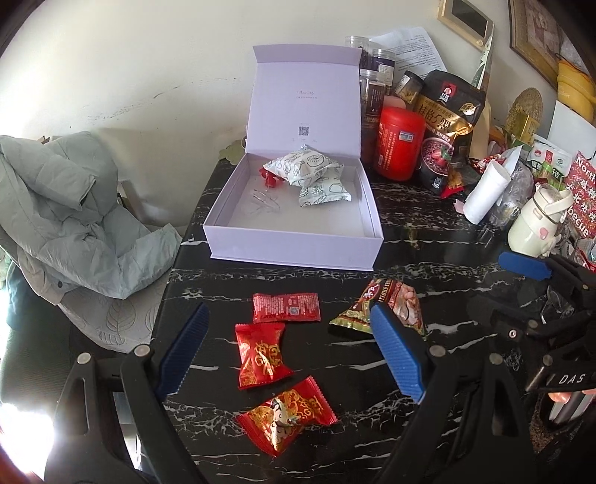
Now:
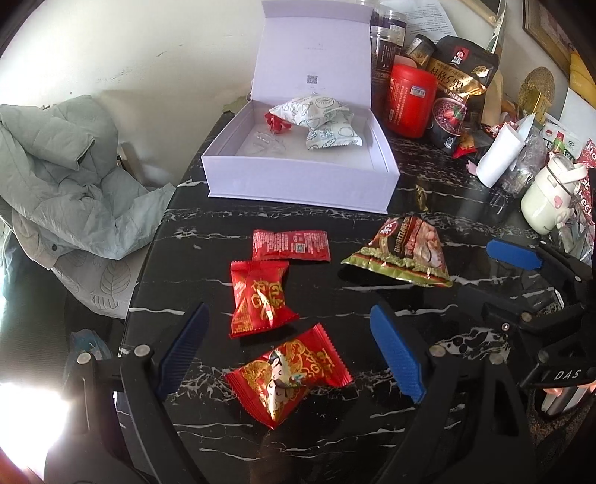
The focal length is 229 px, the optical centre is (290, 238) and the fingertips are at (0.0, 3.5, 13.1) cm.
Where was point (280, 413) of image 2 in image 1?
[281, 445]
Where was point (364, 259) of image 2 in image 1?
[349, 320]
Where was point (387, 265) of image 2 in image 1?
[369, 325]
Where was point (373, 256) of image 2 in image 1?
[356, 318]
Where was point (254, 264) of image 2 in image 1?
[255, 326]
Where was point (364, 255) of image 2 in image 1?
[348, 317]
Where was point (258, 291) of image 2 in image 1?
[260, 353]
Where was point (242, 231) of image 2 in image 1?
[243, 293]
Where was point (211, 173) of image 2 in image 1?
[213, 240]
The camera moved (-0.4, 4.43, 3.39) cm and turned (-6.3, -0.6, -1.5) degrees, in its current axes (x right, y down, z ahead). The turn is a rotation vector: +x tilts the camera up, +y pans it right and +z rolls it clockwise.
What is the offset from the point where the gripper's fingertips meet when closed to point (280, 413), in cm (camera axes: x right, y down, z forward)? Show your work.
Match in image 1: (281, 445)
Lens distortion: too large to triangulate
Estimated depth ≈ 11.9 cm
Right of the camera ≈ -0.7 cm
Down from the camera ≈ 11.6 cm
From the fingertips = (right, down, depth) − fingertips = (-0.7, 11.6, 11.9) − (0.0, 3.5, 13.1) = (-0.7, 8.1, -1.2) cm
Between the fingers? no
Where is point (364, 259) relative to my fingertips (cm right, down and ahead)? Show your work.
Match in image 1: (349, 320)
Lens distortion: too large to triangulate
Estimated depth ≈ 19.7 cm
Right of the camera ≈ 6.6 cm
Down from the camera ≈ 1.9 cm
From the fingertips = (right, down, depth) − fingertips = (6.6, 1.9, 19.7) − (0.0, 3.5, 13.1) = (6.6, -1.6, 6.6) cm
Between the fingers? no
